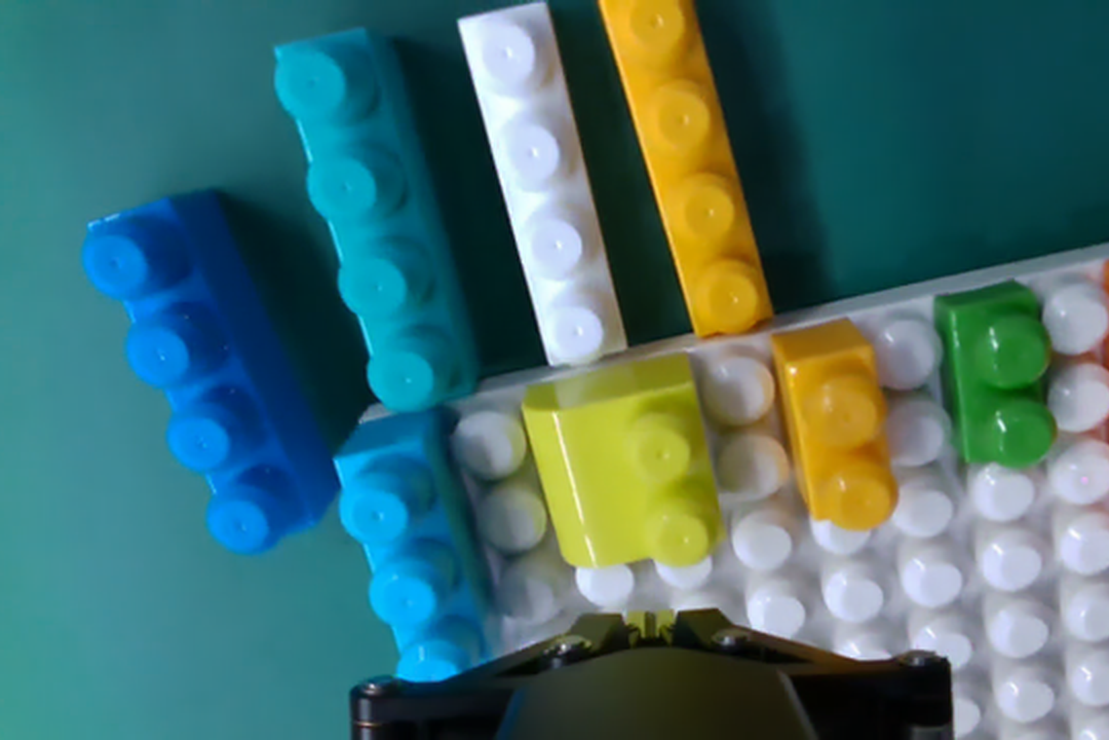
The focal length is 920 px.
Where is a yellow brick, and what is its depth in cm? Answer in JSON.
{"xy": [656, 38], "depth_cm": 31.1}
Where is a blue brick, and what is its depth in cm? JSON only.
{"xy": [163, 260], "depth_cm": 30.5}
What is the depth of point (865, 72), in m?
0.354
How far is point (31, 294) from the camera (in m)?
0.358
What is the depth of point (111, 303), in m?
0.360
